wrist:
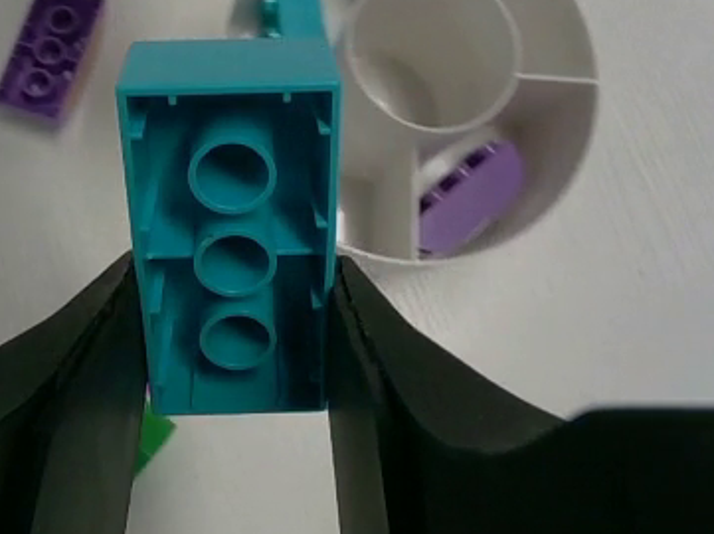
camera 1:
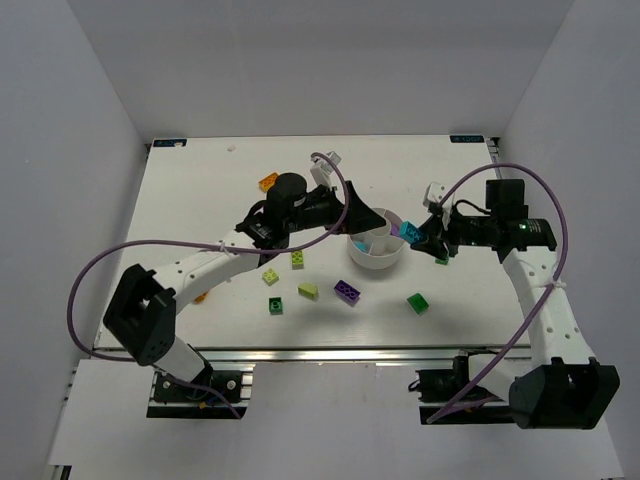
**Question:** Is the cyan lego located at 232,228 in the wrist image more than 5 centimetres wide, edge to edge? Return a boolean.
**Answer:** False

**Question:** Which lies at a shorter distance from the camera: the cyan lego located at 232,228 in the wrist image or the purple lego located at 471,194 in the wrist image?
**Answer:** The cyan lego

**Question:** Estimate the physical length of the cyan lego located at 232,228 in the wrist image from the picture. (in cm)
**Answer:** About 6.4 centimetres

